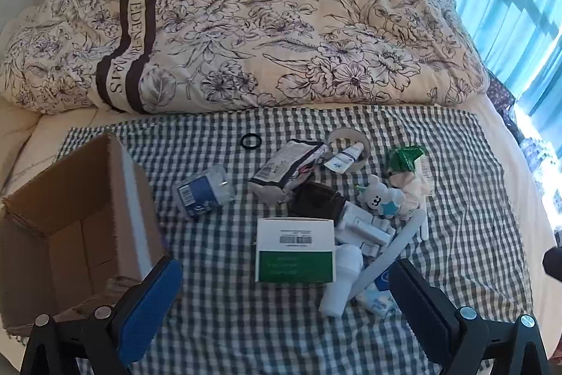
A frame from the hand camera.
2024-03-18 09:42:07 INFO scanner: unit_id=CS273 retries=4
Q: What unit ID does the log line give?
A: CS273
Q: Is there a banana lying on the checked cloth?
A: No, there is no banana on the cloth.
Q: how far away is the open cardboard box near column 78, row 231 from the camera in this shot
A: 334 mm.
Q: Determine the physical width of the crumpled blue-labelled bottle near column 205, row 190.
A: It measures about 56 mm.
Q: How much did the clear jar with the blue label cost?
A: The photo can't show what the jar cost.
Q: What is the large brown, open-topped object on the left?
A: It is an empty cardboard box.
